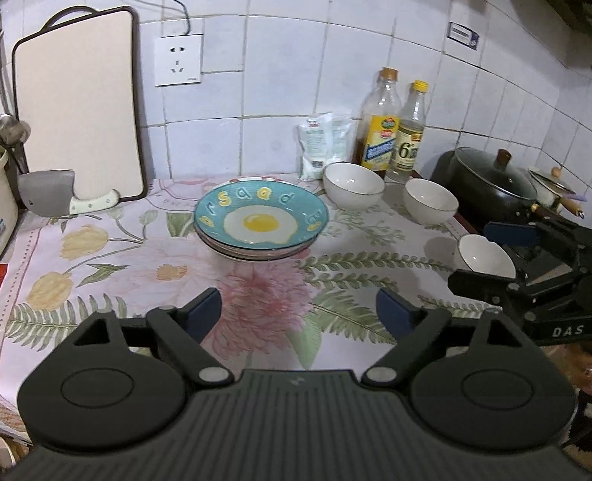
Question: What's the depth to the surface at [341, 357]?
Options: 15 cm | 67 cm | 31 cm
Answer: 31 cm

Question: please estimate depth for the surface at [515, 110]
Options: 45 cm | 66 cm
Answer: 66 cm

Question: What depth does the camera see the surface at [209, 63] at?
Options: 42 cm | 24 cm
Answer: 42 cm

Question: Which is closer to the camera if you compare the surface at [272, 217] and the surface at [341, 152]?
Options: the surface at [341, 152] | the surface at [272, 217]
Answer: the surface at [272, 217]

